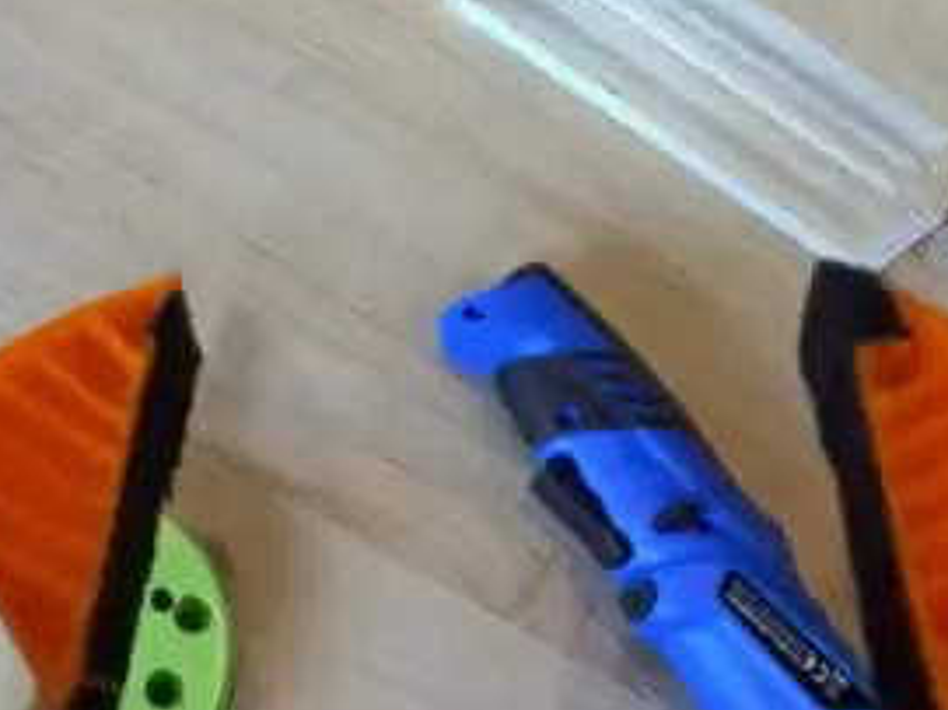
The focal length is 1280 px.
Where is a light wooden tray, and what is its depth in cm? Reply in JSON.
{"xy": [725, 15], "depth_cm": 44.5}
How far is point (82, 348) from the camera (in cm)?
16.4
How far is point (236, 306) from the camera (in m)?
0.39
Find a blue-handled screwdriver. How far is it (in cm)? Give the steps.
Location: (690, 561)
Endpoints: (636, 638), (780, 533)
Size in pixels = √((780 − 636)² + (638 − 533)²) = 178 px
Actual size ≈ 4.8 cm
Distance = focal length × actual size ÷ size in pixels = 1280 × 4.8 ÷ 178 = 34.5 cm
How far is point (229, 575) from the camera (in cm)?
35.5
